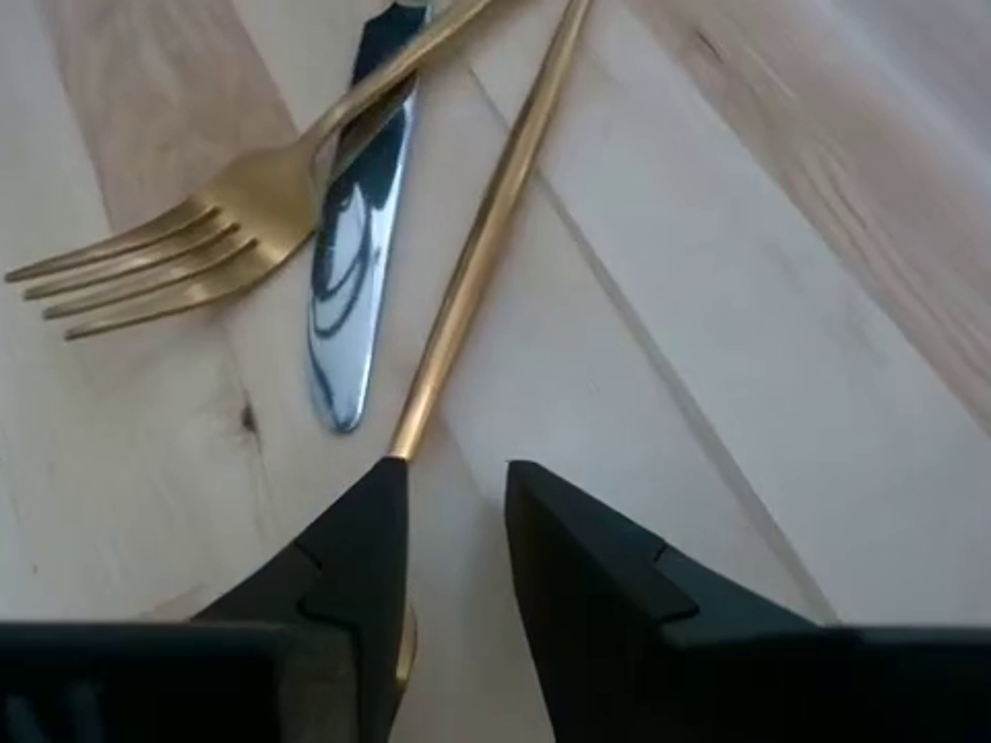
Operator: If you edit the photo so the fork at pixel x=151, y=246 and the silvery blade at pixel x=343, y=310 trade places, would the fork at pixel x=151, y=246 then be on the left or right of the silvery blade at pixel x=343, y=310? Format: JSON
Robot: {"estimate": "right"}
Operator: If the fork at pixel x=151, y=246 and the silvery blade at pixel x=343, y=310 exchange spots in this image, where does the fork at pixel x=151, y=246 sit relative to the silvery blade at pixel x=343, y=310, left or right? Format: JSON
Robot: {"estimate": "right"}
